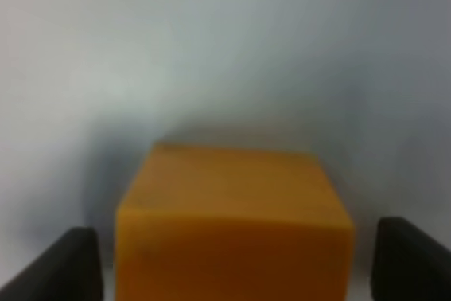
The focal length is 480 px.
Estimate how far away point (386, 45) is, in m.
0.111
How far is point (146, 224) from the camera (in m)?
0.085
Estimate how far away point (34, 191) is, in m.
0.120
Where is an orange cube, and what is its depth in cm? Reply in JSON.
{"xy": [235, 232], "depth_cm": 8.5}
